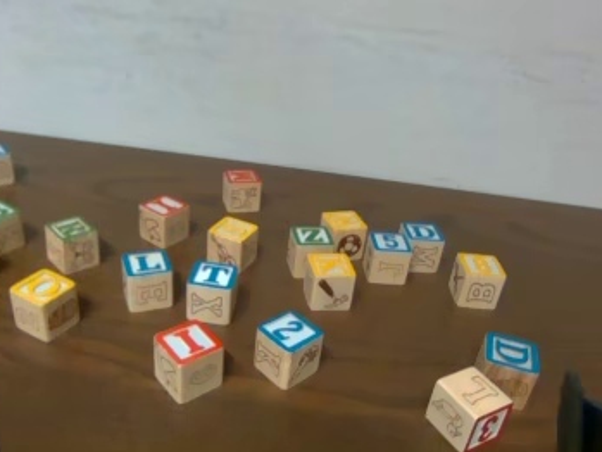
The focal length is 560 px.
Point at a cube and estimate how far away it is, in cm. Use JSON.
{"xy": [471, 404], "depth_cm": 29.7}
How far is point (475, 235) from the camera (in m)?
0.526
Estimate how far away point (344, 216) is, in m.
0.464
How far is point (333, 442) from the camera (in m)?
0.305
